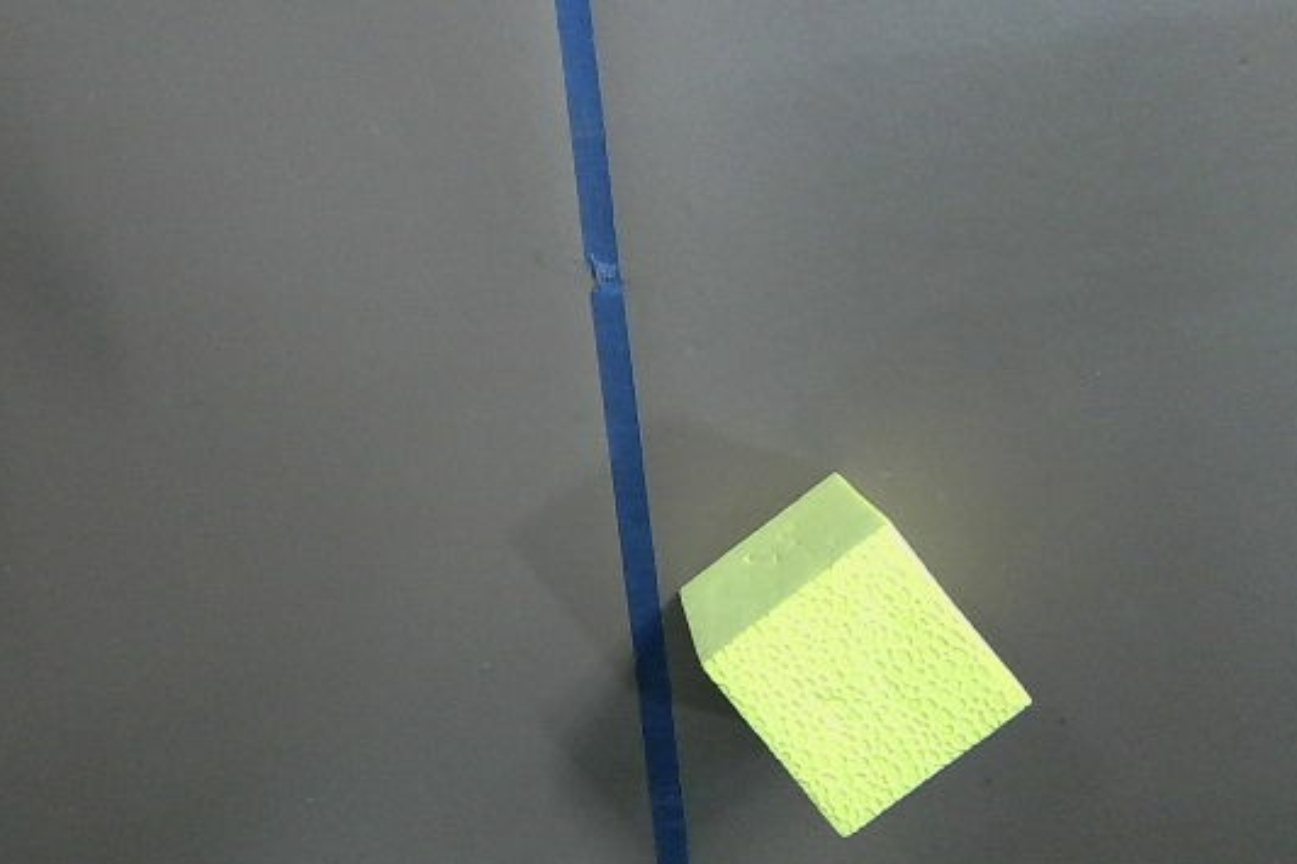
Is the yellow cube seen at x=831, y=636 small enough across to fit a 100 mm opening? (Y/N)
Y

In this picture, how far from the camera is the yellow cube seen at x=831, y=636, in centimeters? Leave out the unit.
28.1

